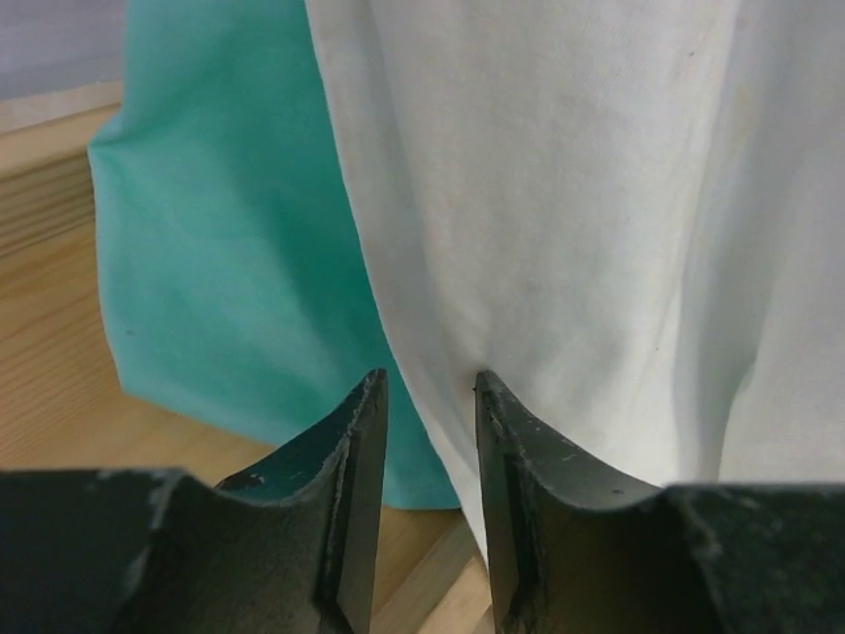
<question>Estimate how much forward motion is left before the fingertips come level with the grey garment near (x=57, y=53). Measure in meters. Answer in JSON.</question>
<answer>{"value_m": 0.173}</answer>
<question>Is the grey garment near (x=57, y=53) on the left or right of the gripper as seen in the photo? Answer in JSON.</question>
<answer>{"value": "left"}</answer>
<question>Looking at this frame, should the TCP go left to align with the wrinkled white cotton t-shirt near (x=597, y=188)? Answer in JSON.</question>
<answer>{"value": false}</answer>
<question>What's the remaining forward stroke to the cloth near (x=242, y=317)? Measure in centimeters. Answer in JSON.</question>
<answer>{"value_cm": 5.3}</answer>
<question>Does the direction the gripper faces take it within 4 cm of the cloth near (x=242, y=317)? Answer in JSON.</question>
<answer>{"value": false}</answer>
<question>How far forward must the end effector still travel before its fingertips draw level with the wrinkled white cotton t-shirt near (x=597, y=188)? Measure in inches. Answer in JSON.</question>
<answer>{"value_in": 1.0}</answer>
